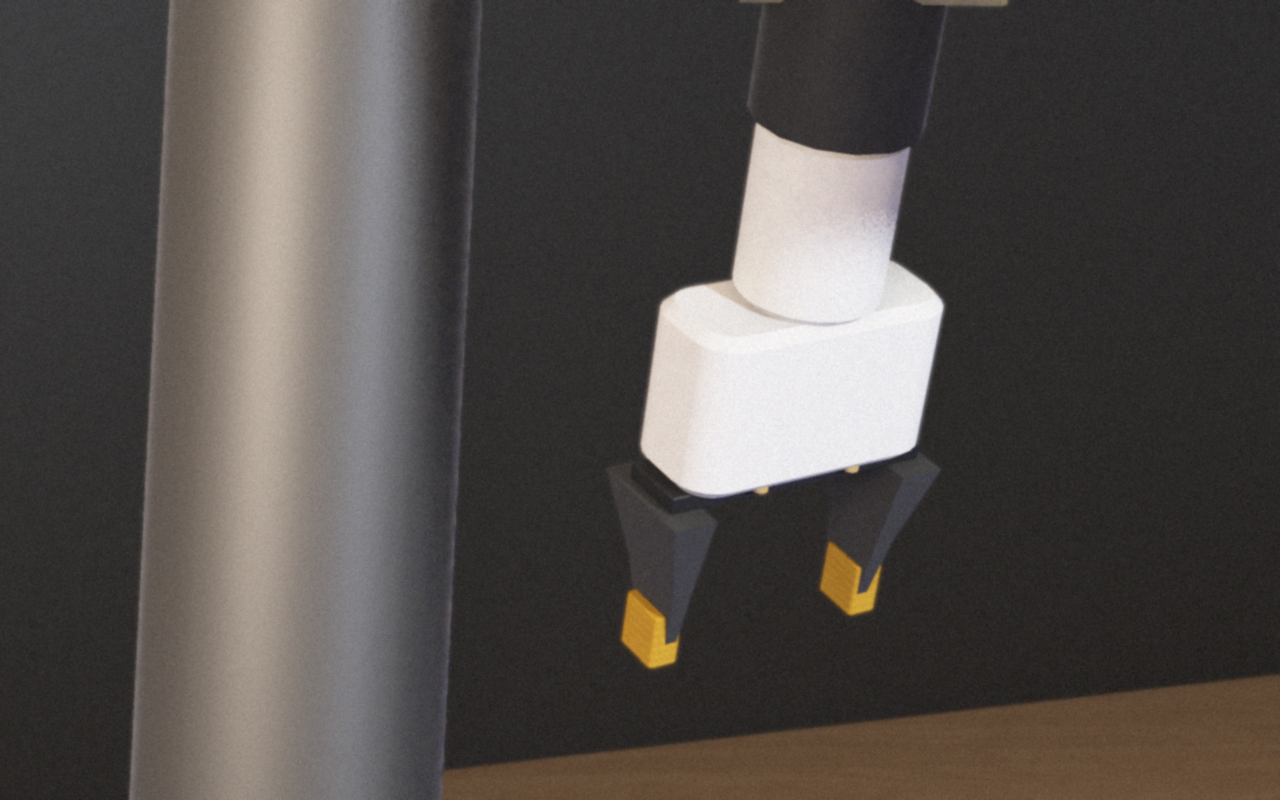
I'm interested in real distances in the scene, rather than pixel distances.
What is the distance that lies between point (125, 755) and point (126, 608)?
228 mm

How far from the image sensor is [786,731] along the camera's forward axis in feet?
14.386

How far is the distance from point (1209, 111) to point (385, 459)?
4232 millimetres

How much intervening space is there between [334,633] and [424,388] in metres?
0.042

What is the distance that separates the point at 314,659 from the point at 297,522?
0.85 inches

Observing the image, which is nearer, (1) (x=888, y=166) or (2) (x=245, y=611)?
(2) (x=245, y=611)

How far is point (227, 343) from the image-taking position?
0.412 metres

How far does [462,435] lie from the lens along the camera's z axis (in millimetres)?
4082

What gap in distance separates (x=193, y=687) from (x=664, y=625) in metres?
0.397

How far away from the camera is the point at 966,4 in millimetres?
709

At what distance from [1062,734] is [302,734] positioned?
407.5cm

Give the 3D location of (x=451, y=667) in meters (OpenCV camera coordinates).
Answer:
(-0.297, 0.422, 4.140)

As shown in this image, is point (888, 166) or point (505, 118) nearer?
point (888, 166)

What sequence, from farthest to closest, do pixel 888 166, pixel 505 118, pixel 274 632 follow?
1. pixel 505 118
2. pixel 888 166
3. pixel 274 632

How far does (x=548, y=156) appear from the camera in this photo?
405.8 cm

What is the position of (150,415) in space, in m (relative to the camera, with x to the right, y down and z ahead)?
(-0.080, 0.003, 0.430)

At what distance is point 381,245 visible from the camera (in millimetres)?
414

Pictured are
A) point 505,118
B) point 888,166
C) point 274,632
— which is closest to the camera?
point 274,632

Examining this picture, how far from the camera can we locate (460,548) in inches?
161.90

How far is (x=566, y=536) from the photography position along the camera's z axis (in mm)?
4177

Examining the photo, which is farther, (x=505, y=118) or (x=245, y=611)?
(x=505, y=118)

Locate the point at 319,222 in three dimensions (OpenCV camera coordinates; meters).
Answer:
(-0.050, -0.028, 0.410)

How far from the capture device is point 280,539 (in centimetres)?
41.0
